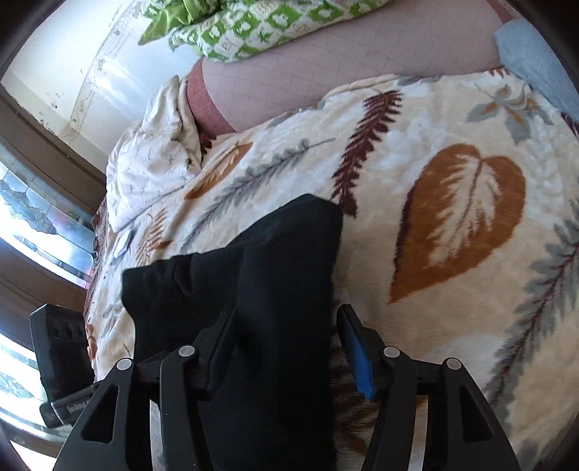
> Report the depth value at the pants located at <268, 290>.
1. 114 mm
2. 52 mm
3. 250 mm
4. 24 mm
1. 114 mm
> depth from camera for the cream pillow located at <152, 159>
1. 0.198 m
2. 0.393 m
2. 0.393 m
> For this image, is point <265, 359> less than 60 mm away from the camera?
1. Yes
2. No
2. No
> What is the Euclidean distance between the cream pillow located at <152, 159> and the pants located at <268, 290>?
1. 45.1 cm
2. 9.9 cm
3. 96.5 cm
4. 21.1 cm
1. 45.1 cm
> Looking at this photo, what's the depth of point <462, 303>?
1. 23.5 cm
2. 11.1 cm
2. 11.1 cm
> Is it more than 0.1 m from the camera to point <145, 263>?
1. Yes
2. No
1. Yes
